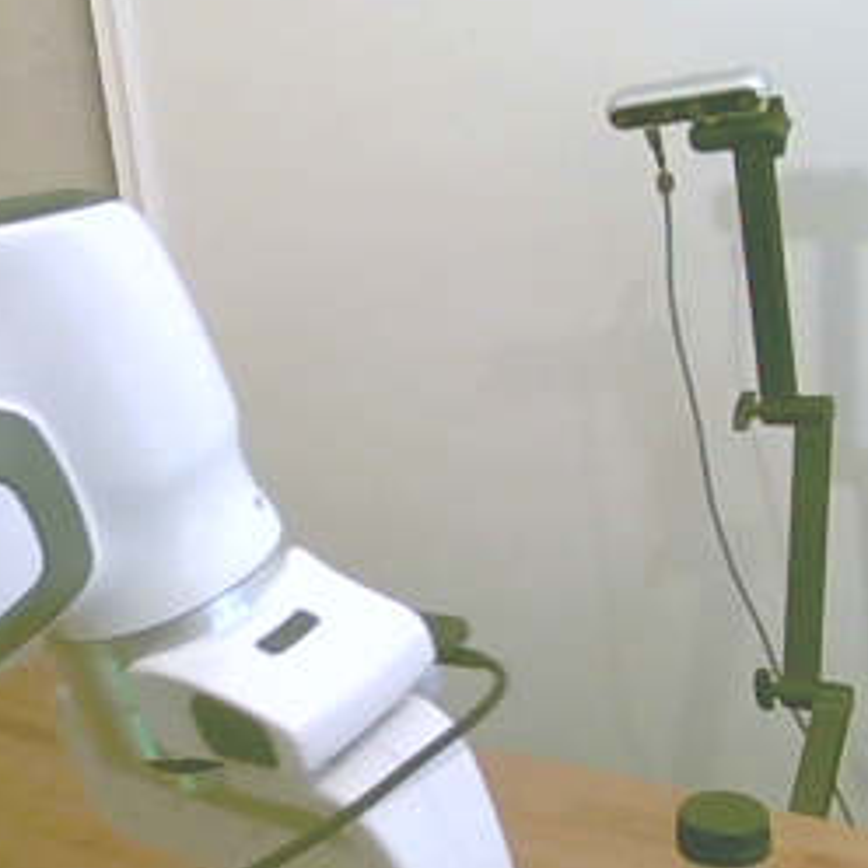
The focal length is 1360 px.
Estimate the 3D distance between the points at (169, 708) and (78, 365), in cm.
11.0
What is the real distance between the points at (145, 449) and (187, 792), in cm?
14.8
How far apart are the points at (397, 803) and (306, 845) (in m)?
0.056
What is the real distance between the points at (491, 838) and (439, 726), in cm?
3.9
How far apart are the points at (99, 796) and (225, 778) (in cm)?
9.9
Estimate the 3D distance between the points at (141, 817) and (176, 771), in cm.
8.1
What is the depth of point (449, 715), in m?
0.416
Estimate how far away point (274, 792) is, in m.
0.444
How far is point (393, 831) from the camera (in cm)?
39.5
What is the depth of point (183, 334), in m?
0.406
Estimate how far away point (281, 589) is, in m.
0.433
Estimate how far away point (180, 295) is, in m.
0.409
